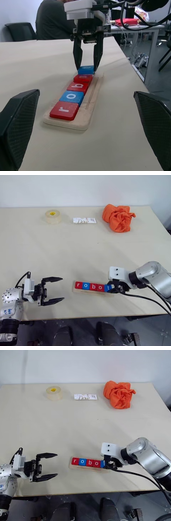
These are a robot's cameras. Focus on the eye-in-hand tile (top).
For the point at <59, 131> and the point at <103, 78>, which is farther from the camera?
The farther one is the point at <103, 78>.
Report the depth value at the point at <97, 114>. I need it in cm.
Maybe 20 cm.
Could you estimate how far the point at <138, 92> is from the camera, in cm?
Close to 10 cm.
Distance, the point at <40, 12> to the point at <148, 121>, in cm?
I get 104 cm.
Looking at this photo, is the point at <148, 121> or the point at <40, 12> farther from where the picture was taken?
The point at <40, 12> is further away.
